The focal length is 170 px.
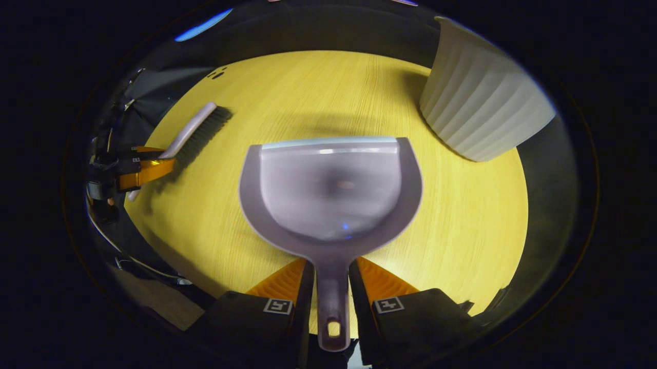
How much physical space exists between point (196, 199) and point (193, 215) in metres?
0.029

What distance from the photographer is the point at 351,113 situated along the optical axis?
22.7cm

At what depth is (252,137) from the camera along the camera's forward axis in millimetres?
221

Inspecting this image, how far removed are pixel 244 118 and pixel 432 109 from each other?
11.99 inches

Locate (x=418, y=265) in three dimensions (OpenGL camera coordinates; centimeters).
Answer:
(10.7, -10.6, -15.7)

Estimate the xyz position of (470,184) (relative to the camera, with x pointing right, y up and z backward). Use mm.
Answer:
(218, 8, -184)

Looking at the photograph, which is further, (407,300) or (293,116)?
(293,116)

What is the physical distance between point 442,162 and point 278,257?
0.262 m

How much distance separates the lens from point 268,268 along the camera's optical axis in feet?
0.541

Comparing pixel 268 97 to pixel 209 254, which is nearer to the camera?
pixel 209 254

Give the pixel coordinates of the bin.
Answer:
[482, 107]

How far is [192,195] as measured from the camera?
199 millimetres

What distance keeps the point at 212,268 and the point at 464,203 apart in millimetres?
379

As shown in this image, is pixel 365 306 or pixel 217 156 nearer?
pixel 365 306

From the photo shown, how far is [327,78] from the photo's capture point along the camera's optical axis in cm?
26.2

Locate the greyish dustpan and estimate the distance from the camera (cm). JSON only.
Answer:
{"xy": [331, 189], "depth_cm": 17.4}

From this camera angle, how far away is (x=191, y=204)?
0.639 feet

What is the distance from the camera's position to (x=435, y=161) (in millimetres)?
197

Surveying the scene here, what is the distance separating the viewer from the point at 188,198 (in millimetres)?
198
